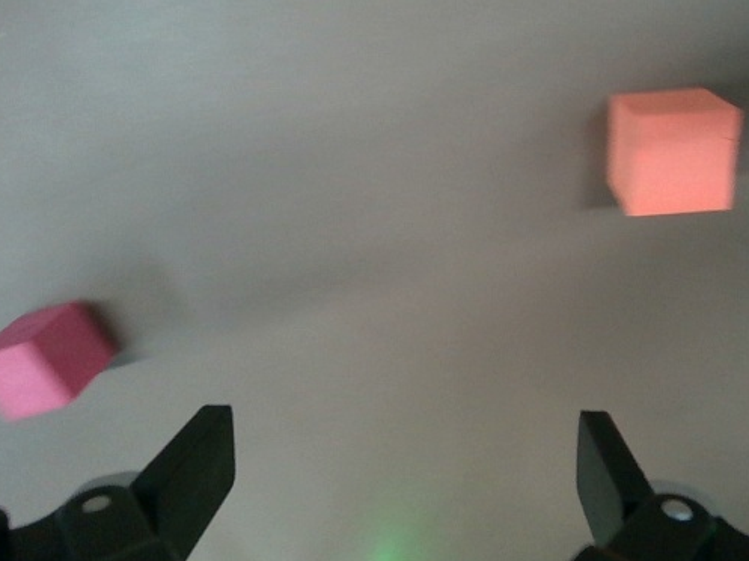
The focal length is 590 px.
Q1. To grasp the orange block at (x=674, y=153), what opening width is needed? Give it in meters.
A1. I'd put it at 0.086 m.

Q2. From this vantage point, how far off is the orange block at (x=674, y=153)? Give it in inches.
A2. It's 13.4 in away.

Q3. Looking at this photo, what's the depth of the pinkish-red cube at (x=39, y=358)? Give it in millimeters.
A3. The camera is 425 mm from the pinkish-red cube at (x=39, y=358).

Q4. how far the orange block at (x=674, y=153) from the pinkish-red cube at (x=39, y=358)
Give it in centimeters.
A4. Close to 46.1 cm.

